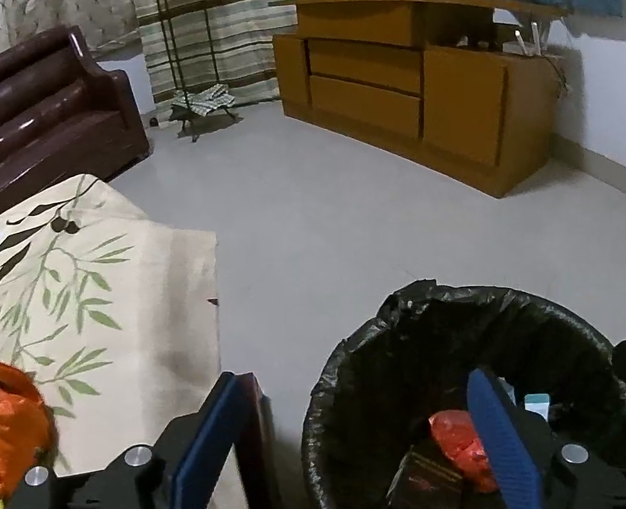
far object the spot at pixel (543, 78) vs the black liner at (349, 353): the spot at pixel (543, 78)
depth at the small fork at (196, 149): can't see any small fork
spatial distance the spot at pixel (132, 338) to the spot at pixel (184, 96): 2.25 m
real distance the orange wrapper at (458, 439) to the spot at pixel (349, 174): 1.29 m
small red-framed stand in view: no
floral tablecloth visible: yes
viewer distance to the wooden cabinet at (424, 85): 1.23 m
